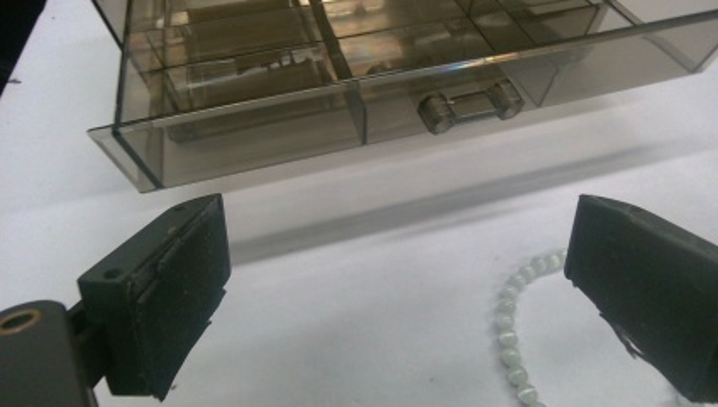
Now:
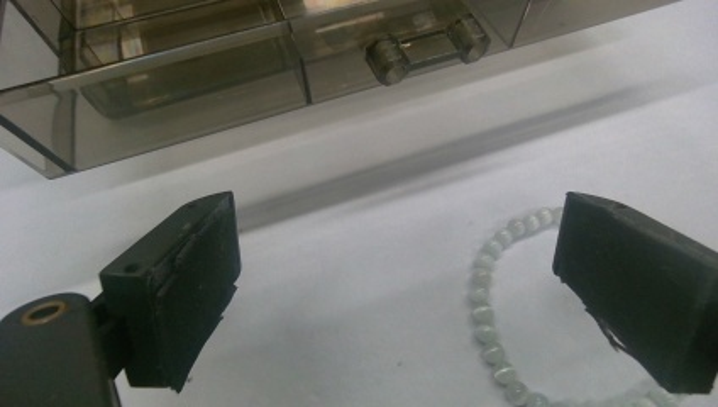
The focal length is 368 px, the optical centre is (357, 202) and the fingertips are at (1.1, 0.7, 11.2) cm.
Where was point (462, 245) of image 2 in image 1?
[489, 277]
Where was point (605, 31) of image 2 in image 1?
[622, 96]
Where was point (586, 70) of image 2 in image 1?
[604, 128]
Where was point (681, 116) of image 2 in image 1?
[690, 174]
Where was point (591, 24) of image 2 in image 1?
[610, 91]
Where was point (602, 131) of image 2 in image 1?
[618, 183]
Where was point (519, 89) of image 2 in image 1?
[543, 141]
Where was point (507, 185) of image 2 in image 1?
[530, 226]
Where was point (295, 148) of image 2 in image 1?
[340, 180]
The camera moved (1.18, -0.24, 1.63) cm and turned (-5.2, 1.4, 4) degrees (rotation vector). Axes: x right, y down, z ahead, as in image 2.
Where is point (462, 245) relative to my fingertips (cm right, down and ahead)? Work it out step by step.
In image 1: (489, 277)
Lens distortion: small
Without the rotation = (489, 277) rotated by (5.2, -1.4, -4) degrees = (481, 233)
Shift in x = 481 - 462 = 19 px
Pixels from centre = 481 - 357 = 124 px
Depth = (focal length × move right - pixels from centre × move ahead) / shift = (368 × 1.18 - 124 × 1.63) / 19 = (434.24 - 202.12) / 19 = 232.12 / 19 = 12.2 cm
Right of the camera = (x - centre x) × depth / focal length = (462 - 357) × 12.2 / 368 = 3.5 cm
Down from the camera = (y - centre y) × depth / focal length = (245 - 202) × 12.2 / 368 = 1.4 cm
Offset = (right, down, depth) - fingertips = (3.5, 1.4, 12.2) - (1.1, 0.7, 11.2) = (2.4, 0.7, 1.0) cm
Between the fingers? maybe
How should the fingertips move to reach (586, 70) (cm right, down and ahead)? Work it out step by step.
In image 1: (604, 128)
Lens distortion: small
Without the rotation = (604, 128) rotated by (5.2, -1.4, -4) degrees = (590, 77)
Shift in y = 77 - 70 = 7 px, too small to triangulate
Estimated depth ≈ 16.3 cm
Right of the camera ≈ 10.3 cm
Down from the camera ≈ -5.9 cm
Offset = (right, down, depth) - fingertips = (10.3, -5.9, 16.3) - (1.1, 0.7, 11.2) = (9.2, -6.6, 5.1) cm
Between the fingers? no
